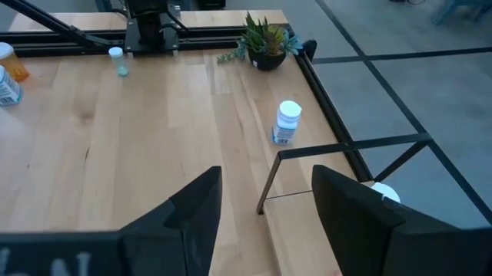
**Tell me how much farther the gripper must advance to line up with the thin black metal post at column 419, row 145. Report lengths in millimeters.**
203

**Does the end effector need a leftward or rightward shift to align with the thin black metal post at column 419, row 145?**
right

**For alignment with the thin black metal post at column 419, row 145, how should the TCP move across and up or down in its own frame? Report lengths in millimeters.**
219 to the right and 69 down

